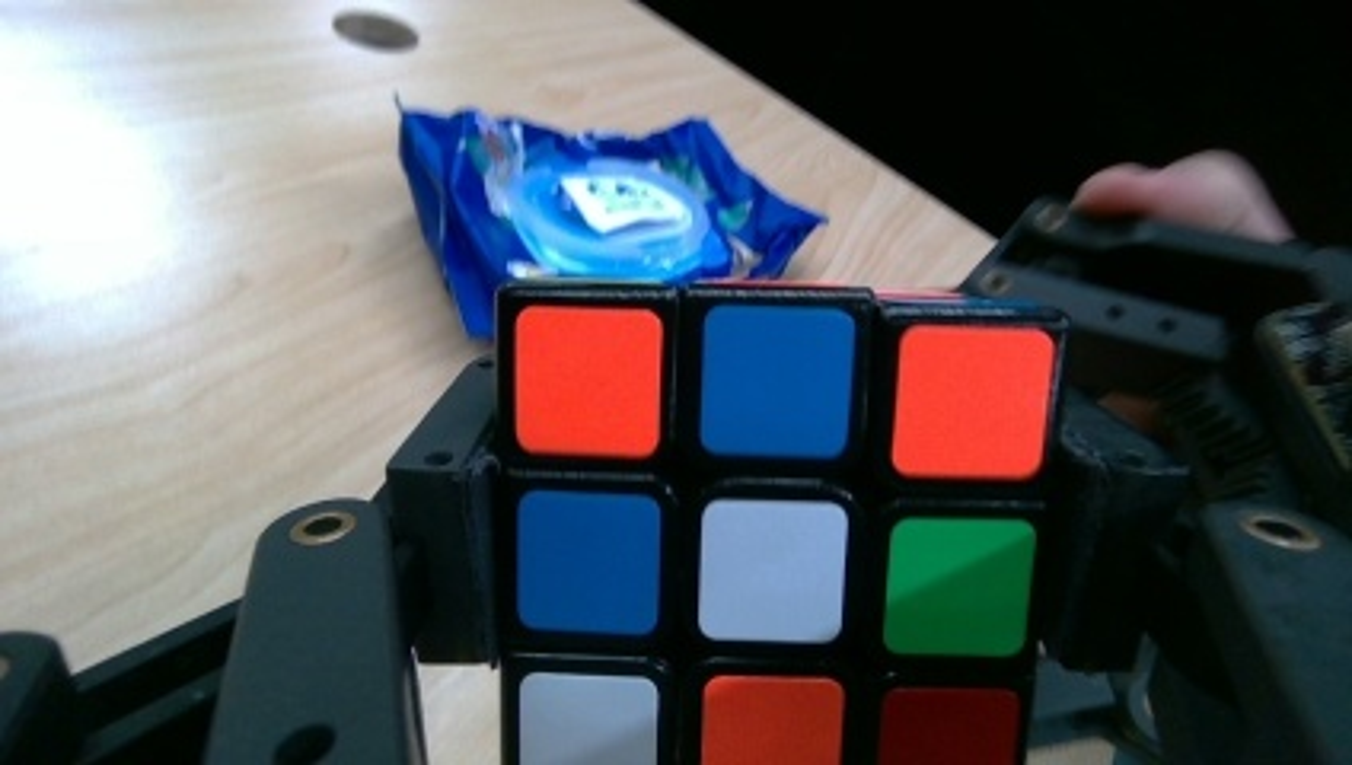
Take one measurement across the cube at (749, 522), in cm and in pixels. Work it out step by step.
Real size ≈ 5.9 cm
Endpoints: (495, 522), (1041, 522)
Size in the image = 1041 - 495 = 546 px
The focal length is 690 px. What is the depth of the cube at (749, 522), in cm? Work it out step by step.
Depth = focal length * real size / size in the image = 690 * 5.9 / 546 = 7.5 cm
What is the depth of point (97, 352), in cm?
22.5
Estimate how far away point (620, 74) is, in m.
0.488
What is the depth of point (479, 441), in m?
0.080
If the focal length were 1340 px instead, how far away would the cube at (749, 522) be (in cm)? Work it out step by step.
Depth = focal length * real size / size in the image = 1340 * 5.9 / 546 = 14.5 cm
